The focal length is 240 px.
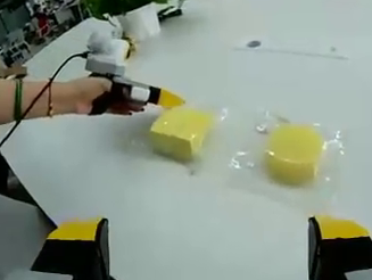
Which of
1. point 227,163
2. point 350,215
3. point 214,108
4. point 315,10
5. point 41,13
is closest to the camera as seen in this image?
point 350,215

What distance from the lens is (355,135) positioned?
0.304 metres

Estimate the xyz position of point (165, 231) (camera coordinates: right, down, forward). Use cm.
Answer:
(-2.9, 12.3, 30.6)

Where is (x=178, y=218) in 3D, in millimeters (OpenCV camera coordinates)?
(-12, 106, 316)

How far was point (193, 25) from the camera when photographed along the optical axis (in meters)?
0.811

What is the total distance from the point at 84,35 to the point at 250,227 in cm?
146.5

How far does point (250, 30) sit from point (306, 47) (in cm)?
20.6

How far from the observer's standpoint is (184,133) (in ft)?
1.192

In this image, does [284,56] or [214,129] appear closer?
[214,129]

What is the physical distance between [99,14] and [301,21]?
2.392 ft

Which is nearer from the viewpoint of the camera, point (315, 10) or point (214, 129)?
point (214, 129)

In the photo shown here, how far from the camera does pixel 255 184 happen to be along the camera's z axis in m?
0.313

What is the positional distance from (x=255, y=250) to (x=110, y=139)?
34.9 cm

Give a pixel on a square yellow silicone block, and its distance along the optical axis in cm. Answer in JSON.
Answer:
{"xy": [181, 130], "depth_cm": 37.2}

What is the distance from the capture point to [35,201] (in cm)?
41.7

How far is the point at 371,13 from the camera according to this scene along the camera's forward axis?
55.4 centimetres

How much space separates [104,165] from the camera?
43.1 centimetres

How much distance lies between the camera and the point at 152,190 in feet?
1.184
